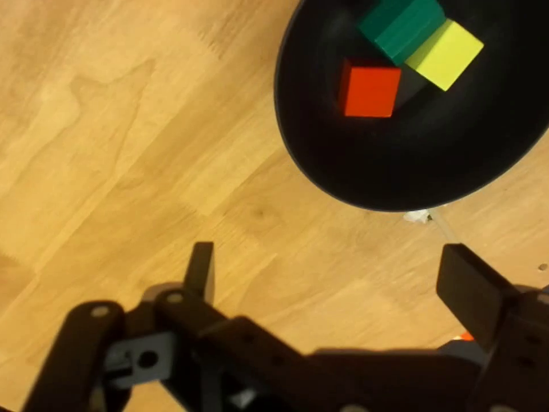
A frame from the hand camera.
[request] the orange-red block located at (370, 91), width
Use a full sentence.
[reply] Measured across, the orange-red block located at (370, 91) comes to 0.035 metres.
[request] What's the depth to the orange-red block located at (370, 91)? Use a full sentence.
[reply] The scene depth at the orange-red block located at (370, 91) is 0.283 metres.
